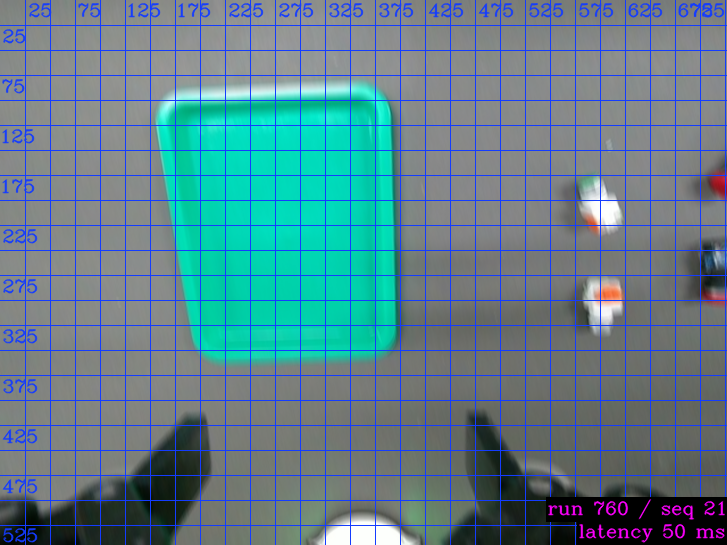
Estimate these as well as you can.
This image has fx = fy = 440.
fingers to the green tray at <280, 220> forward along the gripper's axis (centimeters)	39.4
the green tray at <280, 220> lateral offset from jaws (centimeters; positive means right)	-9.9
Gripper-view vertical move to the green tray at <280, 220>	up
